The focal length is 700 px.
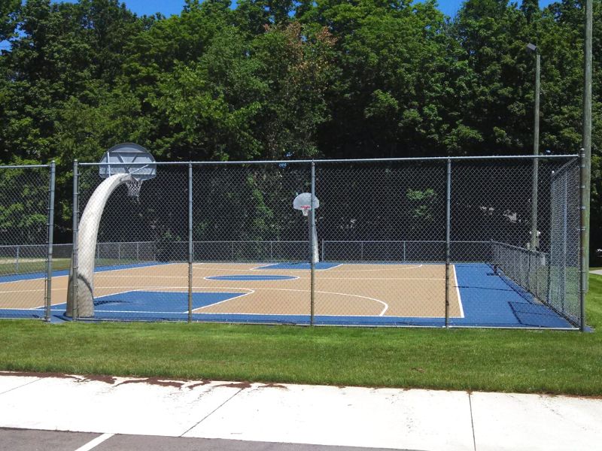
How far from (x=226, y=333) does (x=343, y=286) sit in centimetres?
1273

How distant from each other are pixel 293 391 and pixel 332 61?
41.6 m

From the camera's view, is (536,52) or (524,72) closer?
(536,52)

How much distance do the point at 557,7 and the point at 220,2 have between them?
27.3m

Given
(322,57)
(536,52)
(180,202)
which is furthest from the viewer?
(322,57)

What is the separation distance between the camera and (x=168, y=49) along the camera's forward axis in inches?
1893

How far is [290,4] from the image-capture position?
56469mm

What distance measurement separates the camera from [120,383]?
327 inches

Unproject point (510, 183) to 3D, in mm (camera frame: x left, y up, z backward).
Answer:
(-12143, 2420, -40625)

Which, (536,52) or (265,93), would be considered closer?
(536,52)

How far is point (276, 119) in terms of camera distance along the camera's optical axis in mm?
44594

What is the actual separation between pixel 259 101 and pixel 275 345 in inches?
1375

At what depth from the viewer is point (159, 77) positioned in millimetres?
46156

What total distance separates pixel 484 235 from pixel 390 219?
5.43m

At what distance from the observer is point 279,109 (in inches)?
1737

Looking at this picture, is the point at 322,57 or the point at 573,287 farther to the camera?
the point at 322,57

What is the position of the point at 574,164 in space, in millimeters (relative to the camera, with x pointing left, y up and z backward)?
(-4971, 1115, -12742)

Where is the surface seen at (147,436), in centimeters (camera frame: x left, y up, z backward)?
(139, -190, -632)

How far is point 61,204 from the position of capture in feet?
132

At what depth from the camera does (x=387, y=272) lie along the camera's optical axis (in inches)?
1236

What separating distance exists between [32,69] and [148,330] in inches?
1771

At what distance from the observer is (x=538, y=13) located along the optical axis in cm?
4841

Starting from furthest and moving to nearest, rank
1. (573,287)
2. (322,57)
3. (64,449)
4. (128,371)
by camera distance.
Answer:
(322,57) → (573,287) → (128,371) → (64,449)
